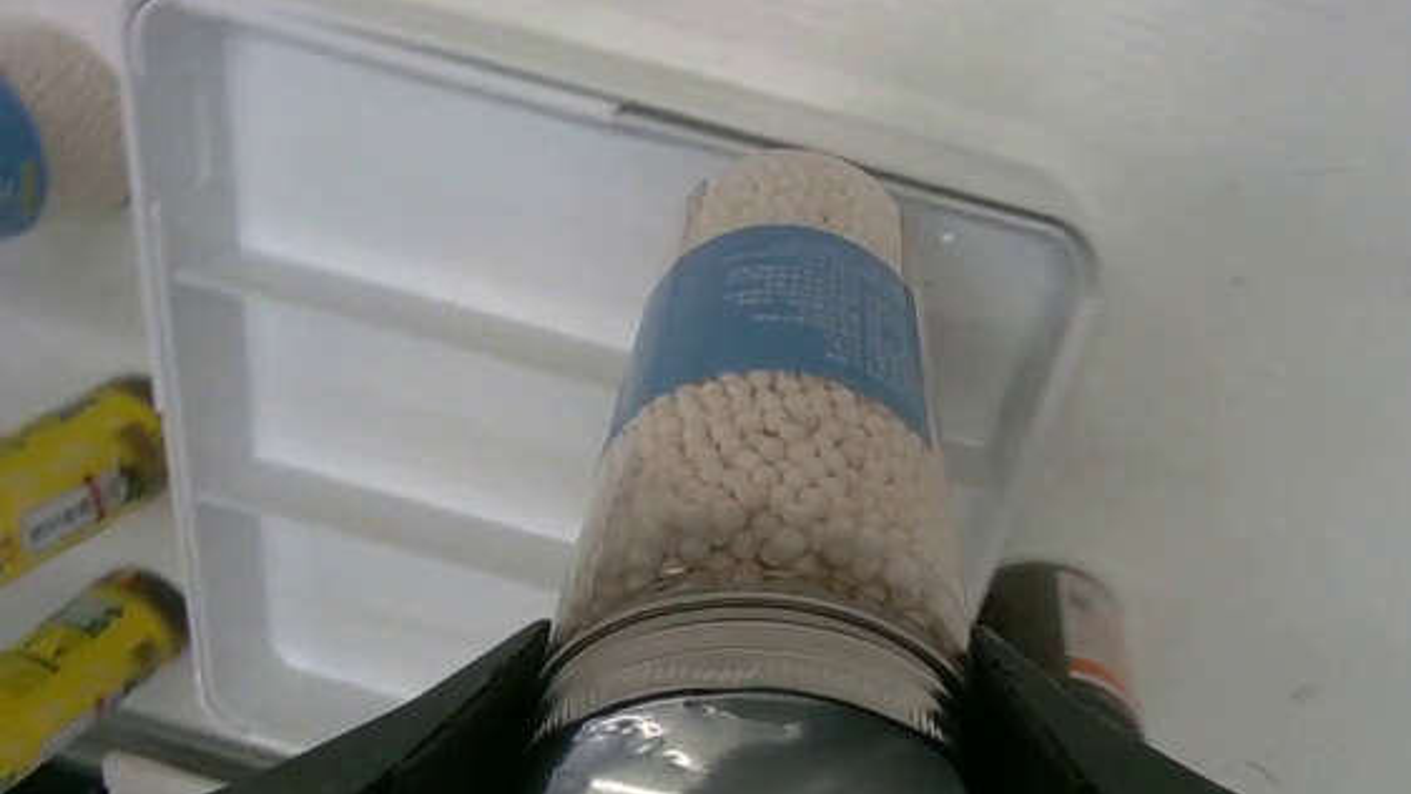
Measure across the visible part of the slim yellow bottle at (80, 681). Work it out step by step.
True size ≈ 4.0 cm
Endpoints: (38, 626), (104, 711)
Size in pixels = sqrt((104 - 38)^2 + (711 - 626)^2) = 108 px
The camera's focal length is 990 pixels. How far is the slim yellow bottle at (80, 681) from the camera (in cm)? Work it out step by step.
Depth = focal length * true size / size in pixels = 990 * 4.0 / 108 = 36.7 cm
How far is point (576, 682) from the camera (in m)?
0.111
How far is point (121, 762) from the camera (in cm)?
46.6
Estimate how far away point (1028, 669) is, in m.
0.121
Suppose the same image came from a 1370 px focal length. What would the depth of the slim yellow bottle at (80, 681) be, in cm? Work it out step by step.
Depth = focal length * true size / size in pixels = 1370 * 4.0 / 108 = 50.7 cm
